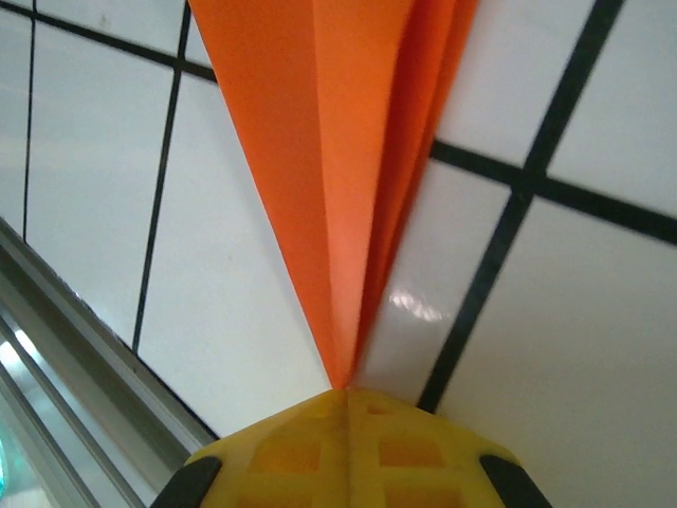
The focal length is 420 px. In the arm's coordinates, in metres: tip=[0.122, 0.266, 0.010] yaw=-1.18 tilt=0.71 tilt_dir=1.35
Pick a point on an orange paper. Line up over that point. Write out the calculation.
Orange paper: at (334, 85)
Spot straight below the gripper: (354, 408)
Offset right in the picture ≈ 0.001 m
Offset up in the picture ≈ 0.070 m
Picture right, in the arm's axes = (cos(yaw), sin(yaw)) = (cos(-1.18), sin(-1.18)) = (0.381, -0.925)
Picture up, in the arm's axes = (-sin(yaw), cos(yaw)) = (0.925, 0.381)
Move = offset right × picture right + offset up × picture up = 0.001 × (0.381, -0.925) + 0.070 × (0.925, 0.381) = (0.065, 0.026) m
Goal = tip + move = (0.122, 0.266) + (0.065, 0.026) = (0.187, 0.292) m
Length of the move = √(0.065² + 0.026²) = 0.070 m
Lined up before the move (within 0.02 m)? 0.070 ≥ 0.02, so no
